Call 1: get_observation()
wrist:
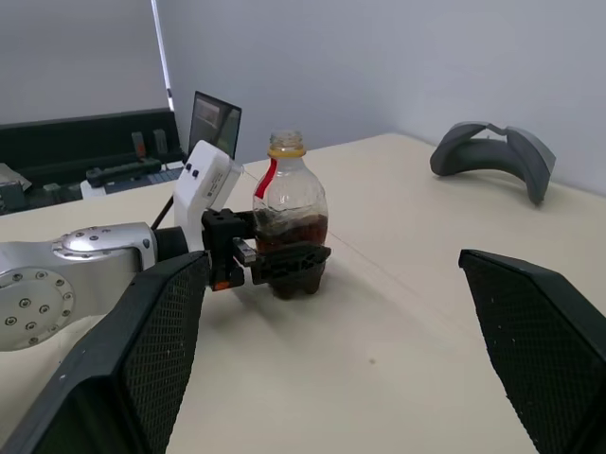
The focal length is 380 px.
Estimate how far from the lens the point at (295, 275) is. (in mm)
319 mm.
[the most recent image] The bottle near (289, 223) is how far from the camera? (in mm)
297 mm.
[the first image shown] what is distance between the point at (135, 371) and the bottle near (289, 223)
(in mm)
239 mm.
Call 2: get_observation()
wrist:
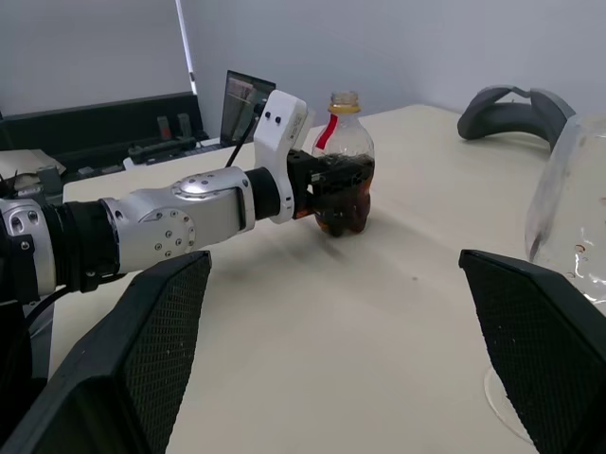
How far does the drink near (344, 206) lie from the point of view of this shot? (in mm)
385 mm.
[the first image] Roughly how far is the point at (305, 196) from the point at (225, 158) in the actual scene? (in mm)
72 mm.
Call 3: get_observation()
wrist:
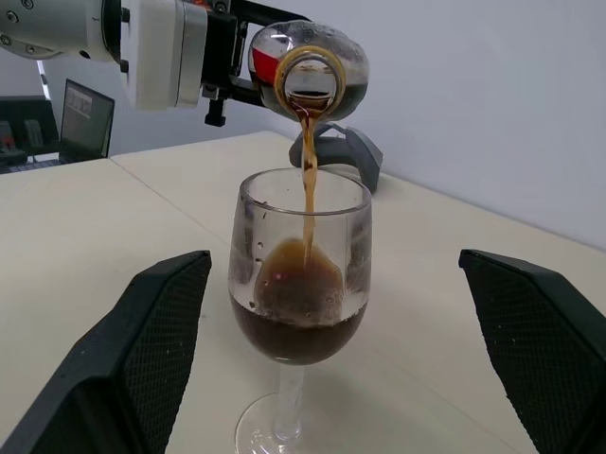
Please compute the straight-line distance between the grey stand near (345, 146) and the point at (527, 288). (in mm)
541 mm.
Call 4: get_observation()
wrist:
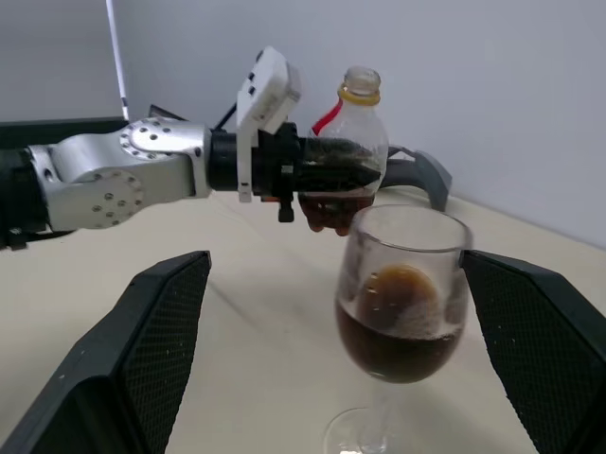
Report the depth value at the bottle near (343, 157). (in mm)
283 mm.
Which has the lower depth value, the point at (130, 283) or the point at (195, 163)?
The point at (130, 283).
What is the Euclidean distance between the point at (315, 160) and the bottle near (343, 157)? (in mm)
21 mm.
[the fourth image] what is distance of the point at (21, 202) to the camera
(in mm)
240 mm.
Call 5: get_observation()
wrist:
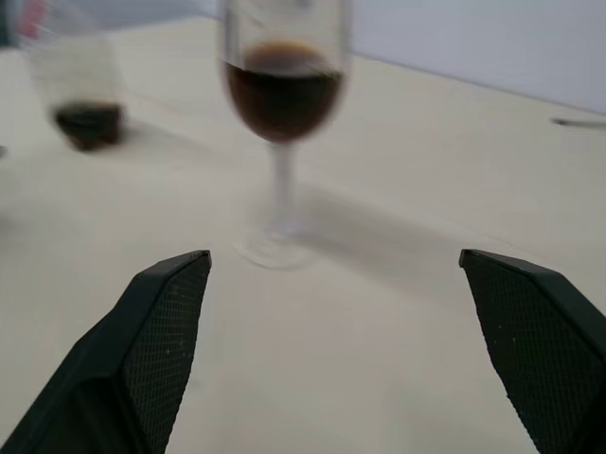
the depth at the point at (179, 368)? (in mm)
78 mm.
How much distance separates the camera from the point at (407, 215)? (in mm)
329 mm.
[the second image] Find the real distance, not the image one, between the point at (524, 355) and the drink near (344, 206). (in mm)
315 mm.
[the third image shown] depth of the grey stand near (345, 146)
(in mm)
595 mm.
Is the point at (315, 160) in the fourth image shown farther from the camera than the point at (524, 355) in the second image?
Yes.
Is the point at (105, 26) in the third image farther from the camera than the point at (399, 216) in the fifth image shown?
No.
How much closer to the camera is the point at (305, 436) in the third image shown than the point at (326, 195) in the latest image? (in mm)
103 mm.
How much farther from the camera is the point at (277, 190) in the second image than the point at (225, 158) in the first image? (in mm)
71 mm.
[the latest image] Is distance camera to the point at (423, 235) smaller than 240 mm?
No.
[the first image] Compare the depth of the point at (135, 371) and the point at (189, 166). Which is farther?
The point at (189, 166).
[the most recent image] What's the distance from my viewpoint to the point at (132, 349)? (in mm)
59 mm.
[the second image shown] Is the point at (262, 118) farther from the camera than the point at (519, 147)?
No.
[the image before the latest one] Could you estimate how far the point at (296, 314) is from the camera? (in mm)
374 mm.
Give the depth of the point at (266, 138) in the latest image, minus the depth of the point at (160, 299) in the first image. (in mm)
143 mm.
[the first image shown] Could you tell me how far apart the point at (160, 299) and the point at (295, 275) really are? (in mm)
252 mm.
